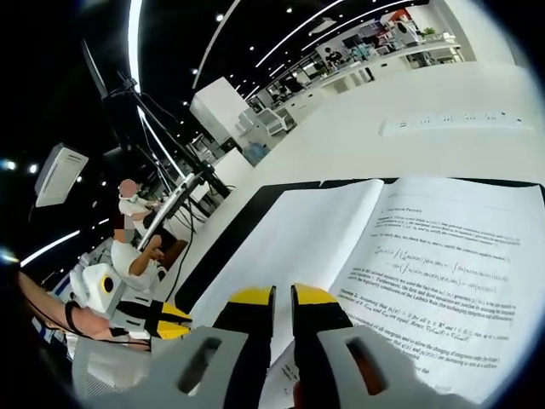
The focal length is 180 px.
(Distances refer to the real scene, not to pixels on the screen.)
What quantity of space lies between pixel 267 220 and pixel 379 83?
2.234ft

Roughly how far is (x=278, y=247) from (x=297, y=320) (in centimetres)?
13.9

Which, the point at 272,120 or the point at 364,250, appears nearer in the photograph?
the point at 364,250

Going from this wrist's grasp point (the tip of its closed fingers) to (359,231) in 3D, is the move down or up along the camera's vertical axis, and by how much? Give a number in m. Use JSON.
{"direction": "up", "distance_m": 0.042}

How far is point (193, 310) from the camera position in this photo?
22.0 centimetres

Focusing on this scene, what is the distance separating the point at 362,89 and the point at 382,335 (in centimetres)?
81.8

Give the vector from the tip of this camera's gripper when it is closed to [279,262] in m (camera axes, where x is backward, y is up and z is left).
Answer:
(-0.061, 0.004, 0.004)

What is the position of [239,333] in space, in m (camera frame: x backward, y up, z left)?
(-0.056, -0.049, 0.016)

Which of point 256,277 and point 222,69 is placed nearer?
point 256,277

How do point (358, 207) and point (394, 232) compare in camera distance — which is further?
point (358, 207)

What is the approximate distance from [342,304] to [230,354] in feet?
0.282

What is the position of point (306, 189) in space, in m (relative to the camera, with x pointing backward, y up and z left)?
(-0.266, 0.028, -0.041)

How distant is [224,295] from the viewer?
20.4 centimetres

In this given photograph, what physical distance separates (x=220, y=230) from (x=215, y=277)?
146mm

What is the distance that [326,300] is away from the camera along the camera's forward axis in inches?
3.41

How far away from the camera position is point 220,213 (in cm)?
47.5

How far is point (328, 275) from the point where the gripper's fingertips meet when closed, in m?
0.036

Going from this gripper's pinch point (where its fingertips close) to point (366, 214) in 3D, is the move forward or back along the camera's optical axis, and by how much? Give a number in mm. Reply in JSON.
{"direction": "forward", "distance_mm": 23}

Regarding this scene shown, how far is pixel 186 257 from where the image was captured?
414mm

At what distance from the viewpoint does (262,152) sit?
3.814m

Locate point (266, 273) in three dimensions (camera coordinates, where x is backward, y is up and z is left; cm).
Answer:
(-18.8, -7.1, 1.5)

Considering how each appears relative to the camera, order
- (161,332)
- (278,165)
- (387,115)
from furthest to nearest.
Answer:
(278,165) → (387,115) → (161,332)

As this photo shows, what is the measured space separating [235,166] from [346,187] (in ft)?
6.154

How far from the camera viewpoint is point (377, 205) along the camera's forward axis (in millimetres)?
146

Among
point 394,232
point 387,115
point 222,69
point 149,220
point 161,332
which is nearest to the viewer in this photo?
point 394,232

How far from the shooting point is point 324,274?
0.442 ft

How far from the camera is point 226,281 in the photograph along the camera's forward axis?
0.225 meters
